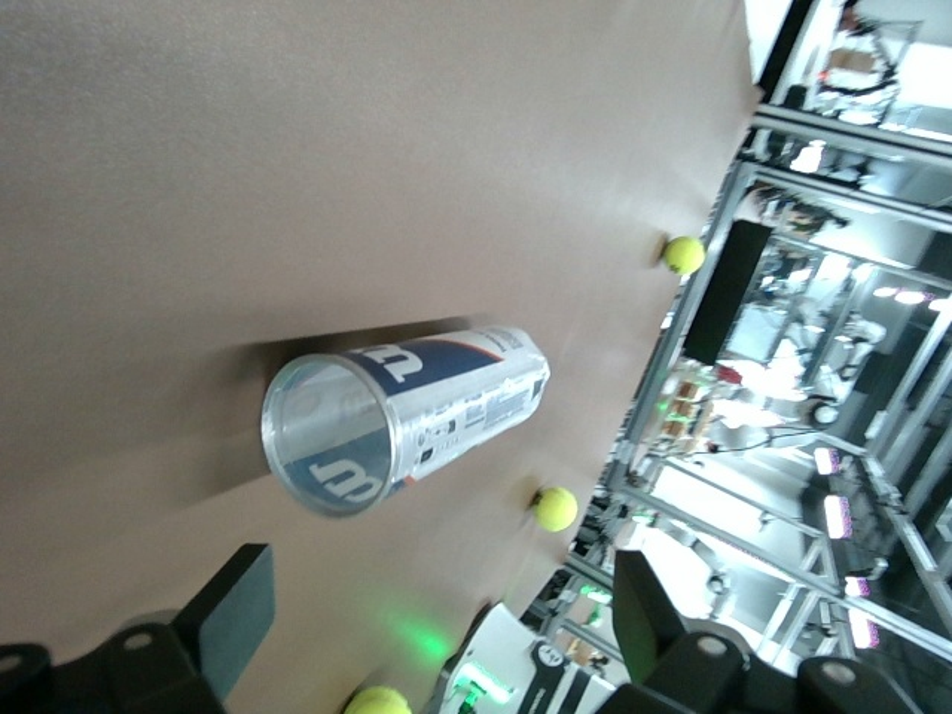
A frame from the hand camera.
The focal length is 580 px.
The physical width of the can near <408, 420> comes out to 6.9 centimeters.
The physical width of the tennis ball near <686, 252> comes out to 6.6 centimeters.
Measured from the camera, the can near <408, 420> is 26.2 centimeters away.
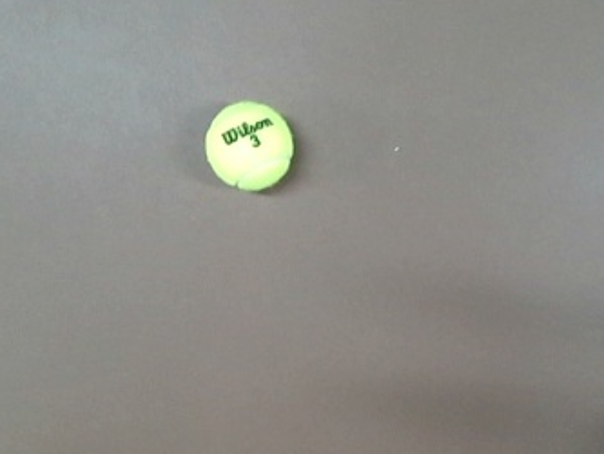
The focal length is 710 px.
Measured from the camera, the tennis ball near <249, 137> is 53.4 centimeters away.
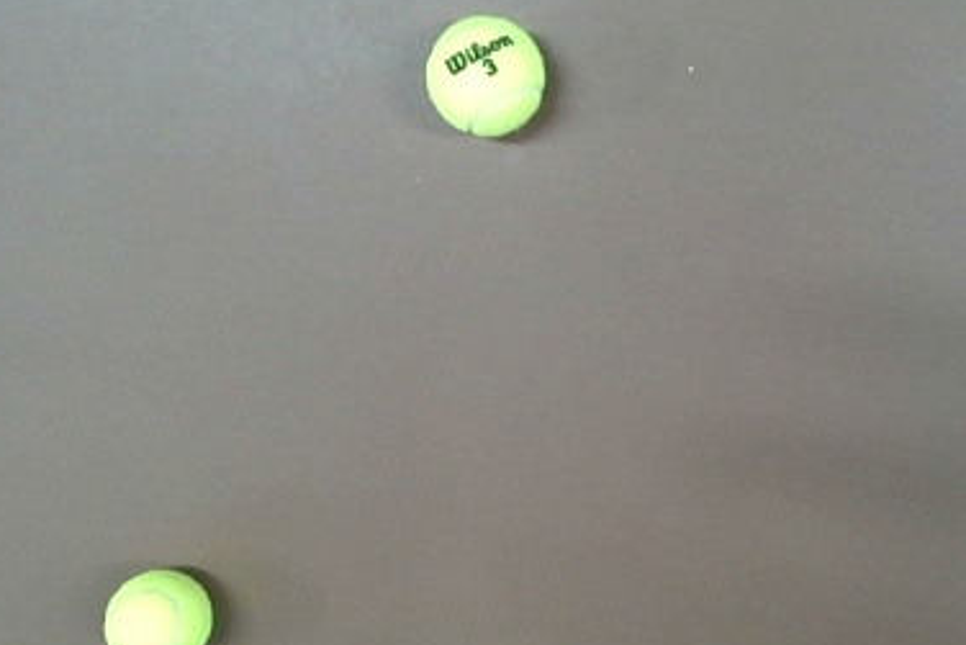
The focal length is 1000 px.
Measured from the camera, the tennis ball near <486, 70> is 55.6 centimeters away.
